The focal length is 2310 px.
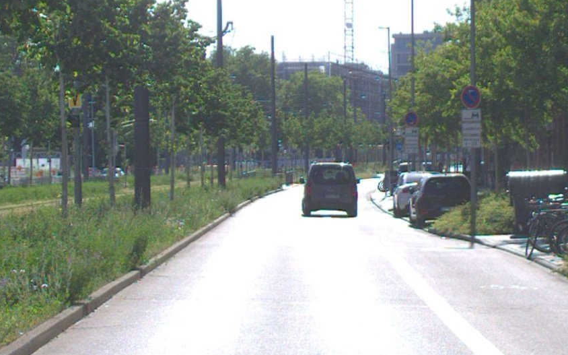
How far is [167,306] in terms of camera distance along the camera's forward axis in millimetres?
25668

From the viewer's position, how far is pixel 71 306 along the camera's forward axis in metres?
22.5

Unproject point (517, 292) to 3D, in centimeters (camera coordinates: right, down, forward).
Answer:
(307, 150, 3028)

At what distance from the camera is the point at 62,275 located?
952 inches

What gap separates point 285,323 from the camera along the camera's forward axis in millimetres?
23417

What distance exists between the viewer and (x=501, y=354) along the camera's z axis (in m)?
20.0

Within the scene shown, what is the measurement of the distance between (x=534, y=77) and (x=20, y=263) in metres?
40.0

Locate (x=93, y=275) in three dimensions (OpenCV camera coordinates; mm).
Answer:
(-2009, 1024, 24279)

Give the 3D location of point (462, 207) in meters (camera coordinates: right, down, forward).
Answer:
(4.93, 0.81, 63.44)

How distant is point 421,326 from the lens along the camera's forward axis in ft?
76.6

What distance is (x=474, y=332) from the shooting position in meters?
22.7

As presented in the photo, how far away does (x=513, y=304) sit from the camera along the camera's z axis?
90.3 ft

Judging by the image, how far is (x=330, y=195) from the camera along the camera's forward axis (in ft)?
254
